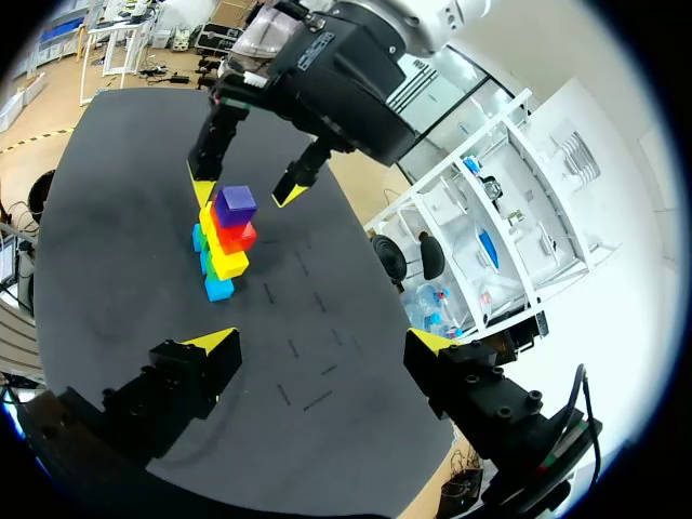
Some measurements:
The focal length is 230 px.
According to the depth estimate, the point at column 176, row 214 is 0.29 m from the camera.
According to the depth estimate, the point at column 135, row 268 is 0.22 m from the camera.
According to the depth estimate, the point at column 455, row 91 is 2.10 m from the camera.
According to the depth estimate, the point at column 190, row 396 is 0.05 m from the camera.
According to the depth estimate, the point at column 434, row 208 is 1.43 m from the camera.
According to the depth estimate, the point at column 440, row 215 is 1.41 m from the camera.
